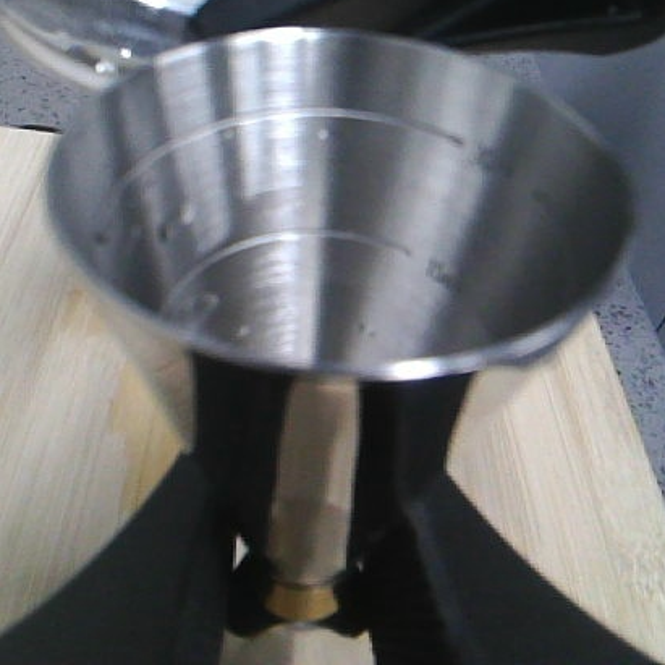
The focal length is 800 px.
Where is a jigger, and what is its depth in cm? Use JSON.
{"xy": [316, 224], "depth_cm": 10.8}
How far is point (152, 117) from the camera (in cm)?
8.6
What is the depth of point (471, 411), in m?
0.063
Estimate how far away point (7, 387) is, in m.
0.202
